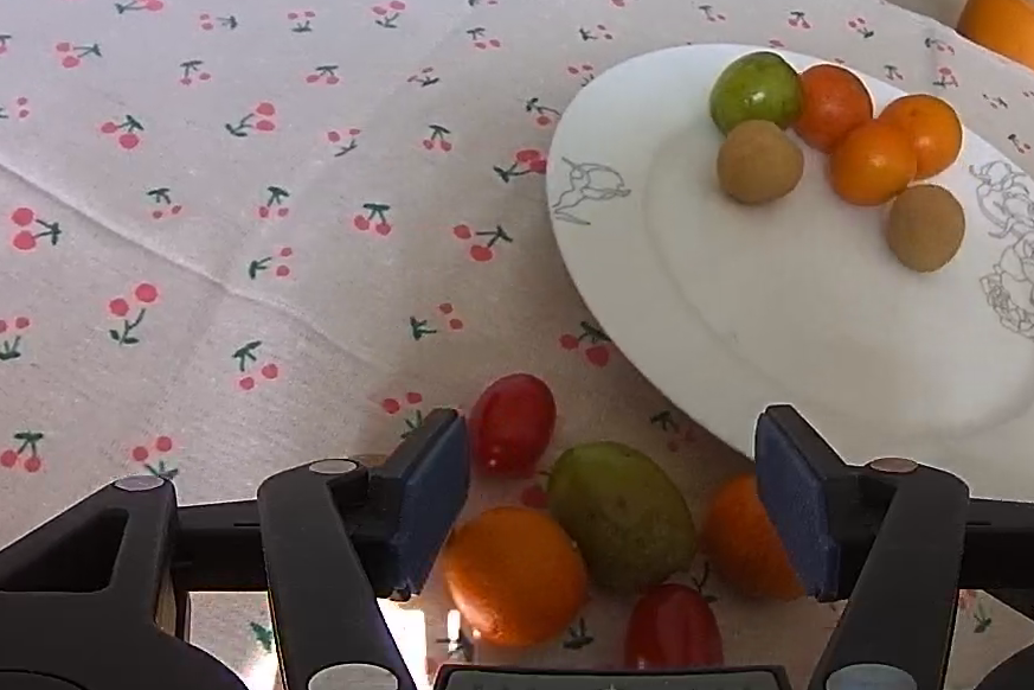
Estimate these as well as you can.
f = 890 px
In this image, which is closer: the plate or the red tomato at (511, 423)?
the red tomato
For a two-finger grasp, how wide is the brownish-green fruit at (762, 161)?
2.7 cm
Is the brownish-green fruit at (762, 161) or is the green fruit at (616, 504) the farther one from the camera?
the brownish-green fruit
